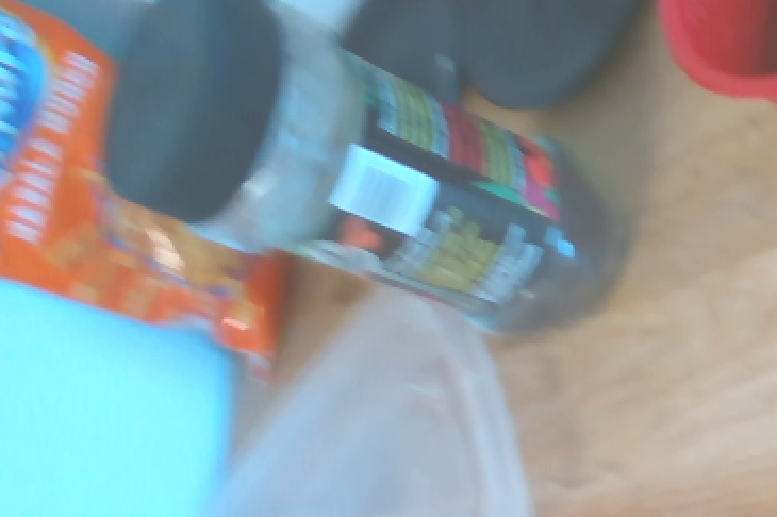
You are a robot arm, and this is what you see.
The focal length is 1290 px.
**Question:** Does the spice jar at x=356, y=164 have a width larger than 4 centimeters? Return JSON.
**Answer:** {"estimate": true}

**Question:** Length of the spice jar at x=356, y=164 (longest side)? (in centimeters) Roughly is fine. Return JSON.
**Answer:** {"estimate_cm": 17}

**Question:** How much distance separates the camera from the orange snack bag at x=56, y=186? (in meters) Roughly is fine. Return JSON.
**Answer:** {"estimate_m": 0.59}

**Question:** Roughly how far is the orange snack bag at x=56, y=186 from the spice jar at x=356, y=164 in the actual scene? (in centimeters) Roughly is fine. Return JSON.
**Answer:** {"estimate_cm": 27}

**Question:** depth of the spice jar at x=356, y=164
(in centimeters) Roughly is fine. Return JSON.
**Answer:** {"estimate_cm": 38}

